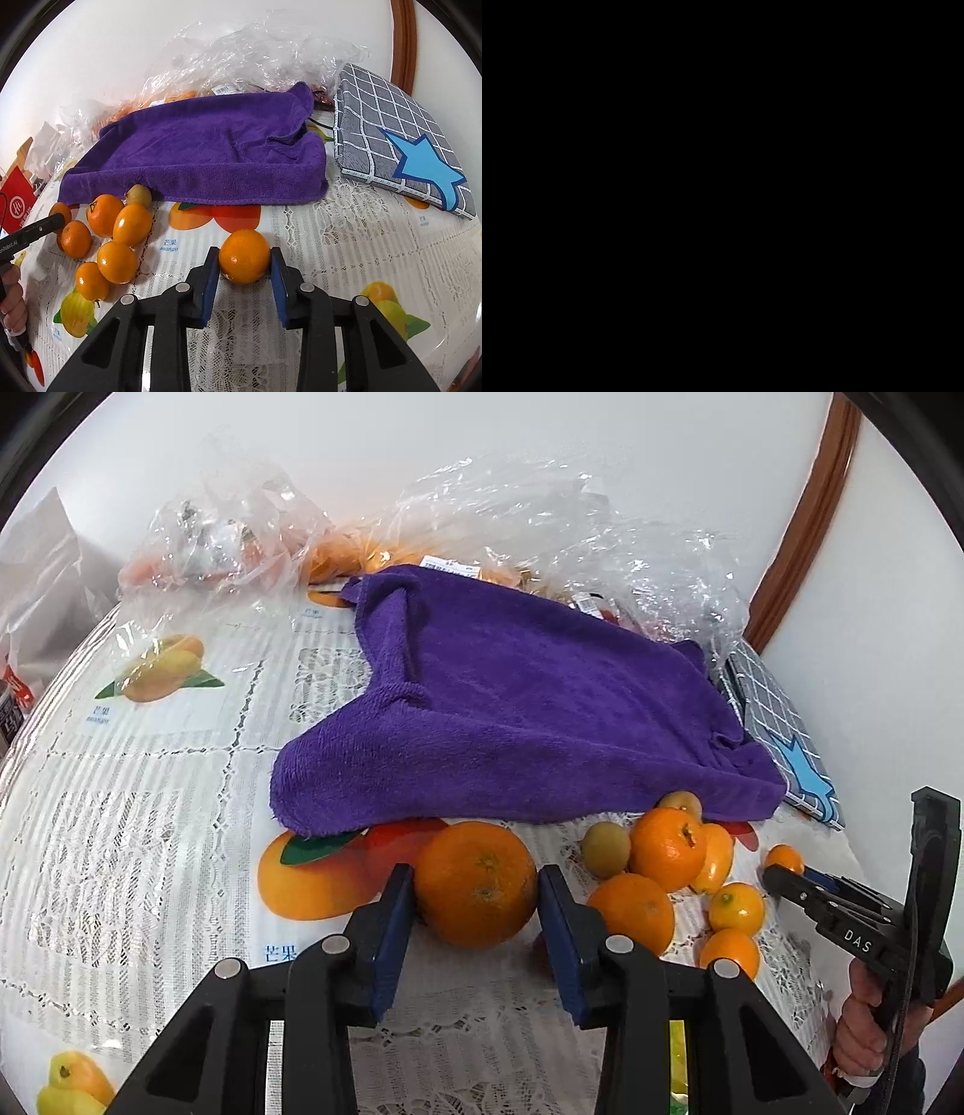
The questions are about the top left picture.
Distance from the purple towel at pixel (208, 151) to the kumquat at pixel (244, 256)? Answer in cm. about 15.5 cm
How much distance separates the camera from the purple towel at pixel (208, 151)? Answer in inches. about 8.5 in
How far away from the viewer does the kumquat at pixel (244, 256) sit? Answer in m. about 0.102 m
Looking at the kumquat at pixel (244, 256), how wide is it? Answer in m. about 0.031 m
